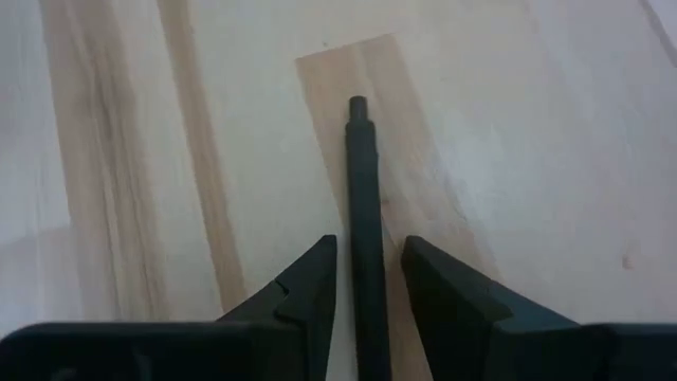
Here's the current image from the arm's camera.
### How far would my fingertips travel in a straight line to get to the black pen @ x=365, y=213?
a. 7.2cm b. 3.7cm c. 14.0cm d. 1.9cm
d. 1.9cm

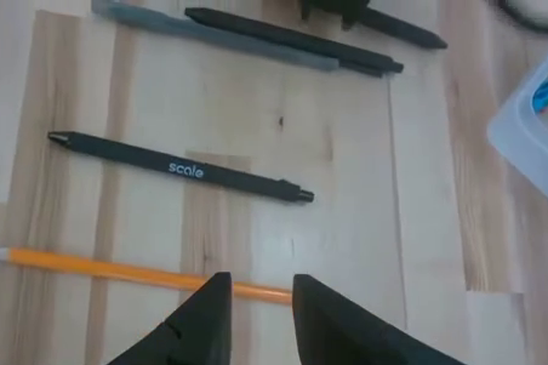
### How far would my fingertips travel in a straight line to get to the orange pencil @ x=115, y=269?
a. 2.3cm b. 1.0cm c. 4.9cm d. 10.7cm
d. 10.7cm

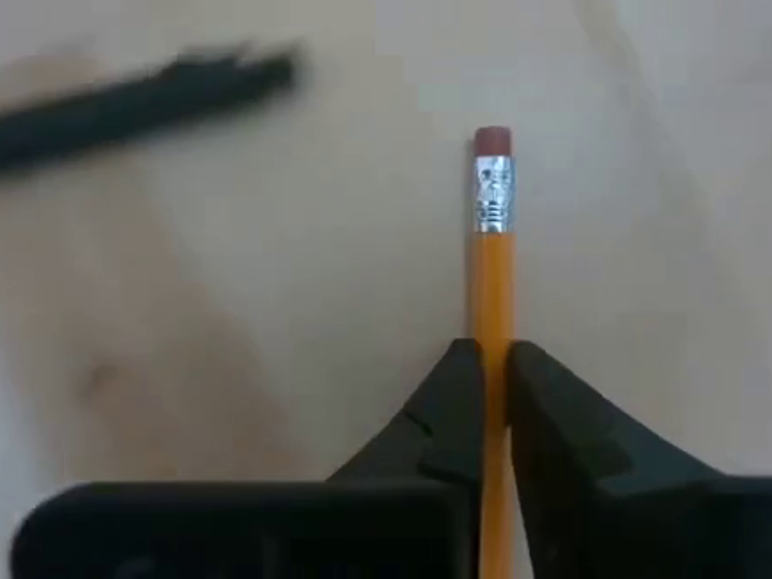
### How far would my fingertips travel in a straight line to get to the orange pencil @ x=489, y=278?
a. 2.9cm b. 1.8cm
b. 1.8cm

